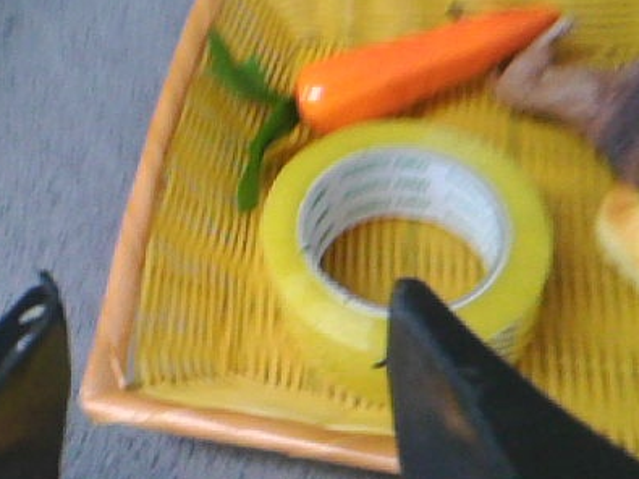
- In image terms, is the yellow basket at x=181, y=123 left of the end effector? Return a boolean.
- true
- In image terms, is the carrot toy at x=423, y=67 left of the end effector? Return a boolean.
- false
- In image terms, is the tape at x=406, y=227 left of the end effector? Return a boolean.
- false
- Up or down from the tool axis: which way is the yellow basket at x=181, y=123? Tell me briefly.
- It's down in the gripper's frame.
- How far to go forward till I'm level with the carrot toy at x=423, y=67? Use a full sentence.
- In the pointing direction, the distance still to close between the jaws and the carrot toy at x=423, y=67 is 27.6 centimetres.
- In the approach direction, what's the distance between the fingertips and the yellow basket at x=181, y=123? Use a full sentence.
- Measured along the approach axis, the fingertips are short of the yellow basket at x=181, y=123 by 25.1 centimetres.
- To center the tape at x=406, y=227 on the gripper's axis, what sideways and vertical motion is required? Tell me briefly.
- Move 9.1 centimetres right and 10.6 centimetres down.
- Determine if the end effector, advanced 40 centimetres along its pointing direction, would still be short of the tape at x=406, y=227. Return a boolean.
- false
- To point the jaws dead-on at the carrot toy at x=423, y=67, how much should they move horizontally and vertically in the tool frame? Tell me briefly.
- Move 10.4 centimetres right and 4.1 centimetres down.
